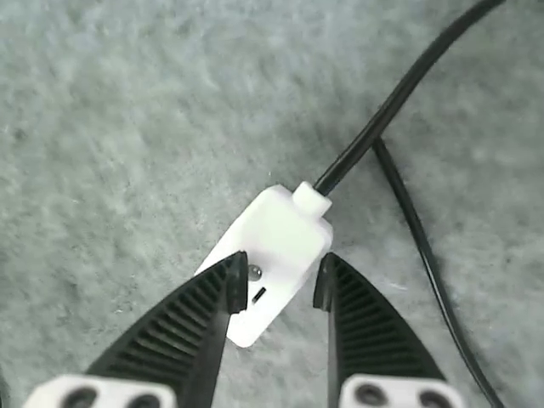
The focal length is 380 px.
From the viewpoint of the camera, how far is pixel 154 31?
0.159 m

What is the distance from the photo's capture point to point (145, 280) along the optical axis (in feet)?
0.570

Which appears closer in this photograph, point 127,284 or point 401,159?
point 401,159

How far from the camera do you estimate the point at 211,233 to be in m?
0.163

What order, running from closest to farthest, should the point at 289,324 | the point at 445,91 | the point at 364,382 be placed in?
the point at 364,382
the point at 445,91
the point at 289,324

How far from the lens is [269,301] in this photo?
0.132 metres

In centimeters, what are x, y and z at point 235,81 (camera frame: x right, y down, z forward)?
(-1.3, -4.7, 15.1)

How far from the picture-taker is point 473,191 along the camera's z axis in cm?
12.9

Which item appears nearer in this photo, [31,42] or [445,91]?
[445,91]

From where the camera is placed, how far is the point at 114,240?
17.6 centimetres

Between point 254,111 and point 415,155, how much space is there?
0.202 ft

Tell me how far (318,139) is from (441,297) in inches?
2.83

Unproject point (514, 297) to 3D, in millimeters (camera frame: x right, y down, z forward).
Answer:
(83, 33, 131)

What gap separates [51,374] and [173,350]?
149 millimetres

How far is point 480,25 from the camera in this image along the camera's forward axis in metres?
0.123

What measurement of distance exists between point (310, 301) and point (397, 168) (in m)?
0.063

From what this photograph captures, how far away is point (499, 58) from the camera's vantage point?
12.2 centimetres

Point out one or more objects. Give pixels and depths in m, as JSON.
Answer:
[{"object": "socket", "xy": [281, 229], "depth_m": 0.131}]
